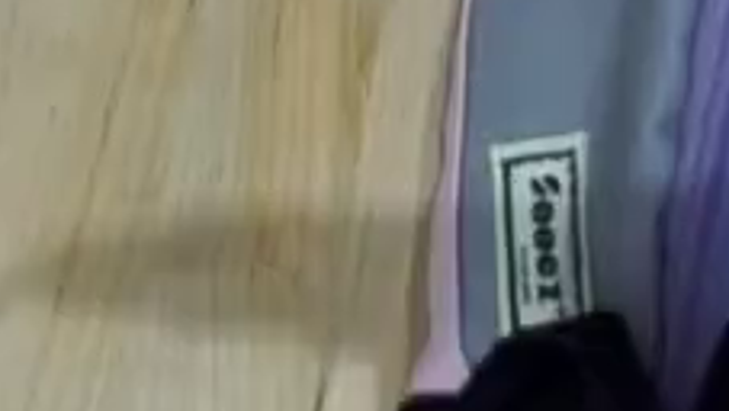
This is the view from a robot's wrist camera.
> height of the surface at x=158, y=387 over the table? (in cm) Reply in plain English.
Its height is 0.0 cm.
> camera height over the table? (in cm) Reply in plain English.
It's 27.4 cm up.
